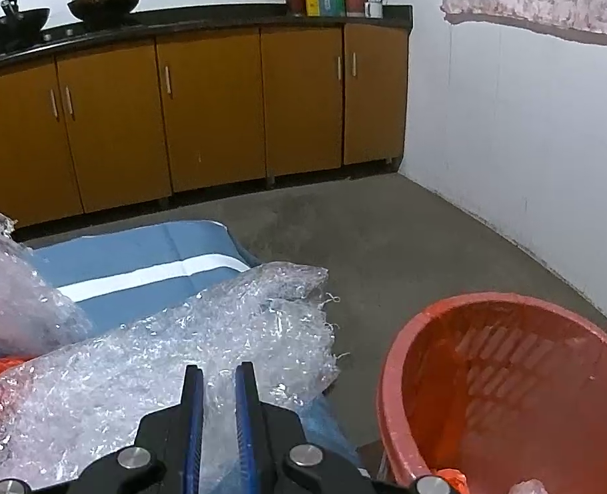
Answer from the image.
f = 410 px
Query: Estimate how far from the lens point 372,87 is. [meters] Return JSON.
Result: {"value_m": 1.776}
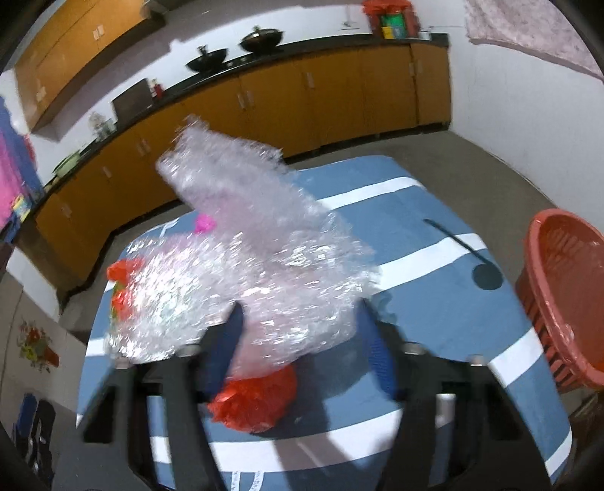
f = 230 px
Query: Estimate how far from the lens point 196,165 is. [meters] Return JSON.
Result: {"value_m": 0.147}
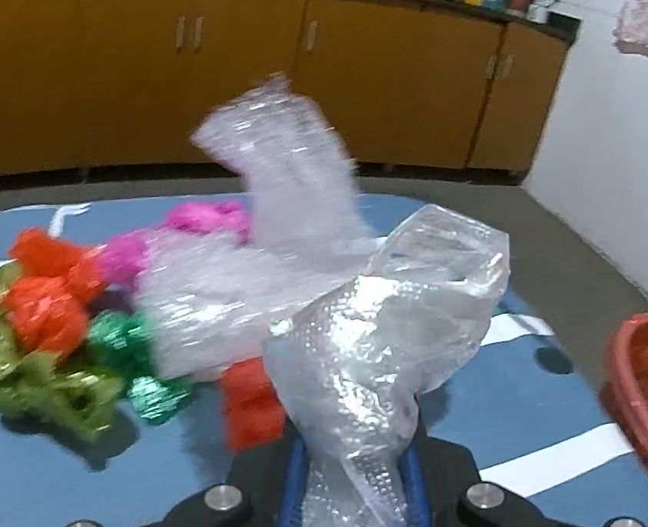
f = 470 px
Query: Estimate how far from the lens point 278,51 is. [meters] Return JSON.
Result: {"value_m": 1.473}
